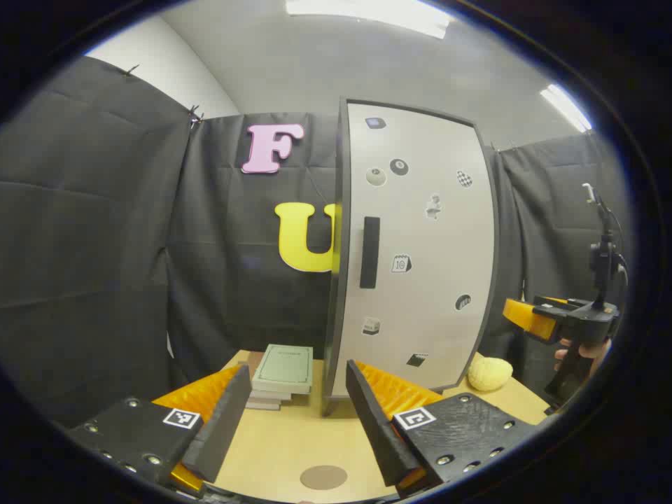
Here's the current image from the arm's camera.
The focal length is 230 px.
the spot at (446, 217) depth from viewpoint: 46 centimetres
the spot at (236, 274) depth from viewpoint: 86 centimetres
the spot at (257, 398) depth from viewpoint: 50 centimetres
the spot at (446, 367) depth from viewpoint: 47 centimetres
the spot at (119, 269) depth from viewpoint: 52 centimetres
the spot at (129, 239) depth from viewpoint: 57 centimetres
